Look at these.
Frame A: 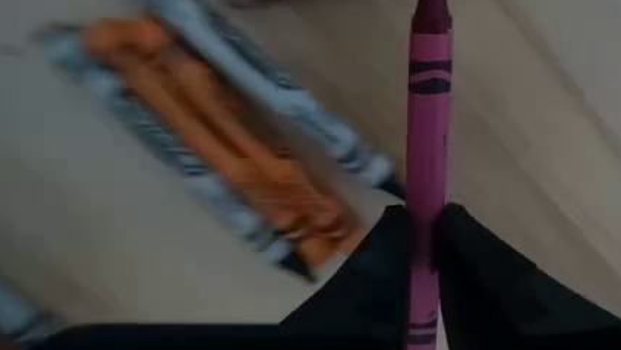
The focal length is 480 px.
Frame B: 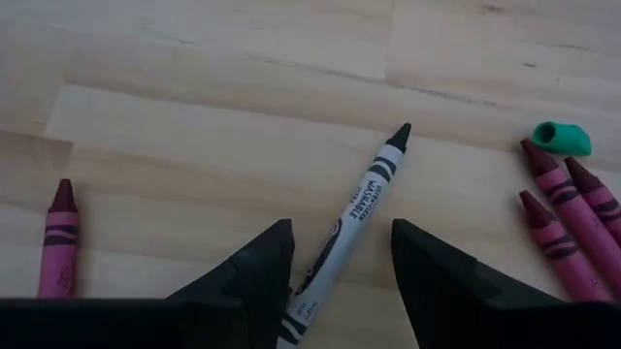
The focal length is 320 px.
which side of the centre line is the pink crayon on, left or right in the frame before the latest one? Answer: right
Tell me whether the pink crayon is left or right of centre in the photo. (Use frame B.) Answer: left
